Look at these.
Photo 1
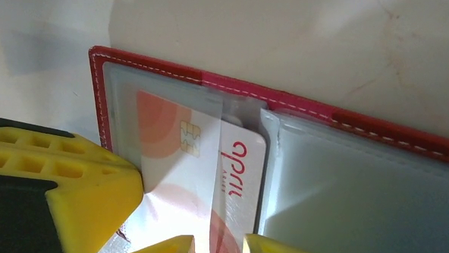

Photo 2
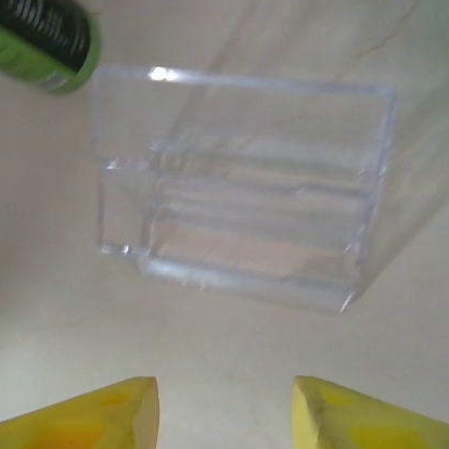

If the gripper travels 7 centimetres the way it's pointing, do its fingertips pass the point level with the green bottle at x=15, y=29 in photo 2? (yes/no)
No.
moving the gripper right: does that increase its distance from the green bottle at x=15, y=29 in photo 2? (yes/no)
Yes.
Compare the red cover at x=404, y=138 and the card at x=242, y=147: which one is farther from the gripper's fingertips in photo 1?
The red cover.
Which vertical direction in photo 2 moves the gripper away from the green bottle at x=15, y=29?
Down.
